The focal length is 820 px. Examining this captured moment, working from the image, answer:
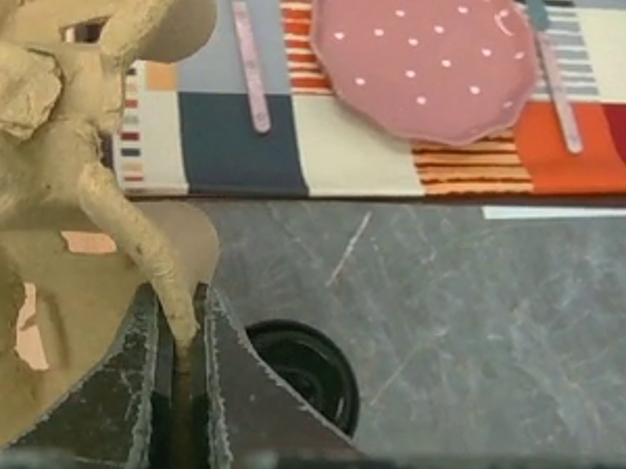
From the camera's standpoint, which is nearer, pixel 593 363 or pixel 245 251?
pixel 245 251

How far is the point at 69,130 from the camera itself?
123 millimetres

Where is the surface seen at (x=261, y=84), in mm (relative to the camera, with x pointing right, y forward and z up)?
(-41, 641, 119)

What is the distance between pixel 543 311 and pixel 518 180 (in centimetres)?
10.6

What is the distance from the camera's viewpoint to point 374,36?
0.680 metres

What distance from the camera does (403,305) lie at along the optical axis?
0.616 metres

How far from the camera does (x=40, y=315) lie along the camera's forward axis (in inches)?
6.96

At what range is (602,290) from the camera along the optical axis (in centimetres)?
67.0

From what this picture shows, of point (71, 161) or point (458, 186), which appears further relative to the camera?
point (458, 186)

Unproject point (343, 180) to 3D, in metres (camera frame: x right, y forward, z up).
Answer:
(0.022, 0.632, 0.042)

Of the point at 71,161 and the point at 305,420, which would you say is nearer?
the point at 305,420

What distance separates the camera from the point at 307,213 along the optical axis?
0.618m

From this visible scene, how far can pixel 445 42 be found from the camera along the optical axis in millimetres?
698

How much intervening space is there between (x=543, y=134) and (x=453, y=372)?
0.727ft

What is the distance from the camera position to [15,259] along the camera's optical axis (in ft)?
0.562

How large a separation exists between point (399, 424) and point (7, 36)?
1.522ft

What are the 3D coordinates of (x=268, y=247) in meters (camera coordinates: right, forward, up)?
(-0.034, 0.600, -0.009)

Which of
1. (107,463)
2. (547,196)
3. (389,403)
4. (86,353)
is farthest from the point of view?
(547,196)

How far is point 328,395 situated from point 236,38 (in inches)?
12.38

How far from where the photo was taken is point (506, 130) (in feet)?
2.269

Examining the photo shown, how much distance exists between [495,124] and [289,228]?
0.193 m

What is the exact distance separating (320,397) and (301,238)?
168 mm

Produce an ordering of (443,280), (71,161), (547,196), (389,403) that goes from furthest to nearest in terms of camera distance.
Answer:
(547,196)
(443,280)
(389,403)
(71,161)
